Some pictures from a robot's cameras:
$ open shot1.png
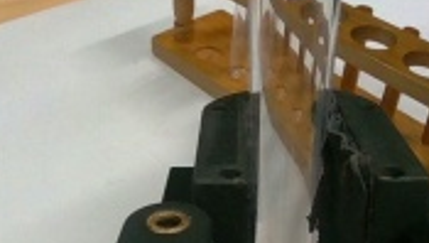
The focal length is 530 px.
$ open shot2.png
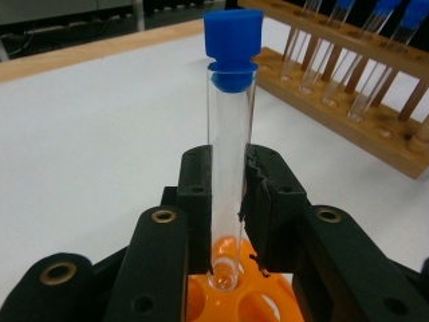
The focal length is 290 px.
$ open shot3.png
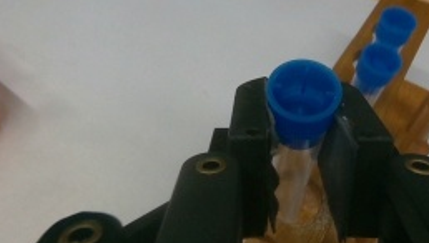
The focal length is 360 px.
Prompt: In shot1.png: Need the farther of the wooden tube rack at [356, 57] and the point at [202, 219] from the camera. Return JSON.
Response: {"result": "wooden tube rack at [356, 57]"}

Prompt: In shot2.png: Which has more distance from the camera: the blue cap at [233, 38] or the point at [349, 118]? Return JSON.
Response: {"result": "point at [349, 118]"}

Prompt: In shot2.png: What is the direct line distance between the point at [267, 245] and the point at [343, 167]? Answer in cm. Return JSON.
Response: {"result_cm": 21.0}

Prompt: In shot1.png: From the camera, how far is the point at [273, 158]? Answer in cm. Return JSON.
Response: {"result_cm": 7.9}

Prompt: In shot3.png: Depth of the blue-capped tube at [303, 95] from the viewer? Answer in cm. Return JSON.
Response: {"result_cm": 10.1}

